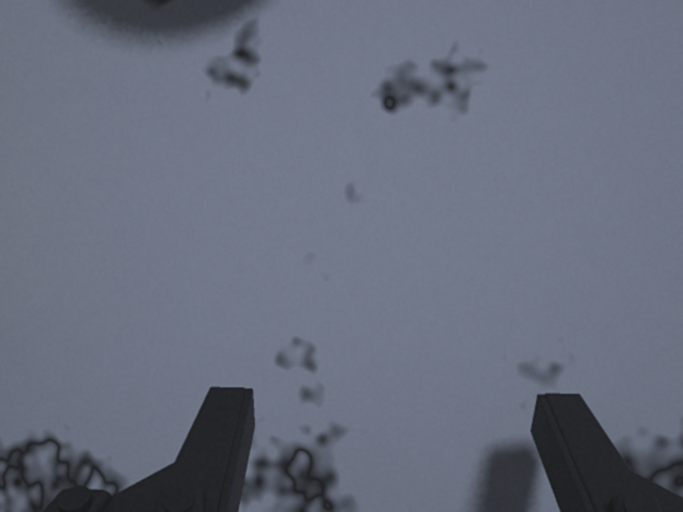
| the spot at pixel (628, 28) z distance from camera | 13.5 centimetres. |
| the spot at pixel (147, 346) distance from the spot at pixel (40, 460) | 4.2 centimetres. |
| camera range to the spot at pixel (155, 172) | 16.1 centimetres. |
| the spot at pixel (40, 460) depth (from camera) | 16.2 centimetres. |
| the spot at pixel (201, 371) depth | 15.3 centimetres. |
